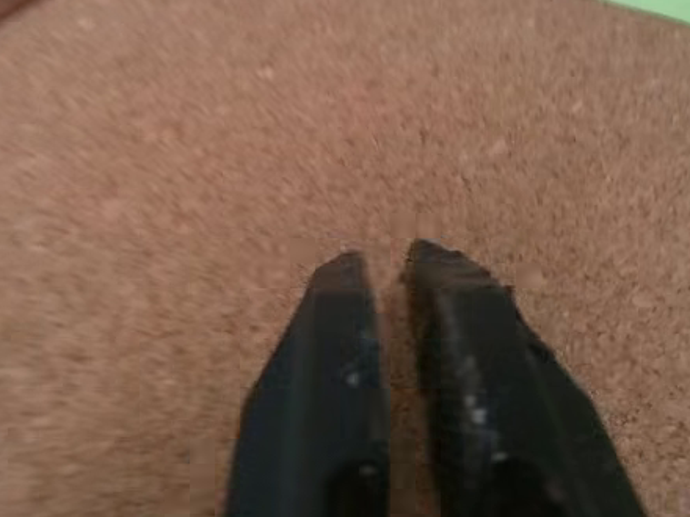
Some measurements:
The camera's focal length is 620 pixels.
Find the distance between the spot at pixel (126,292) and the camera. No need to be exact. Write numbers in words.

Twelve centimetres

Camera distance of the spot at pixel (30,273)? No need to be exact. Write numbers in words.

Twelve centimetres

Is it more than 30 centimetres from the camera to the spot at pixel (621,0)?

No

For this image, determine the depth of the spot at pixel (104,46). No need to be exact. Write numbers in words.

Sixteen centimetres

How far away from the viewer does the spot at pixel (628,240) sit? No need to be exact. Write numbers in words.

Twelve centimetres

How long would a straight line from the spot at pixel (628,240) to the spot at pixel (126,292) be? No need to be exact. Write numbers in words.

Ten centimetres

